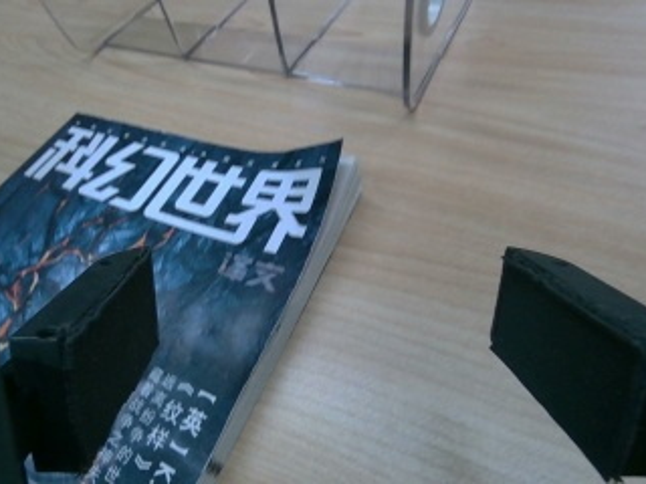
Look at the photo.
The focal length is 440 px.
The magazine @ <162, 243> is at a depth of 0.186 meters.
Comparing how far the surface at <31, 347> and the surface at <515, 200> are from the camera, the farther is the surface at <515, 200>.
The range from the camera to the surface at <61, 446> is 0.064 meters.
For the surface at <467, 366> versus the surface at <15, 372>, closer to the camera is the surface at <15, 372>.
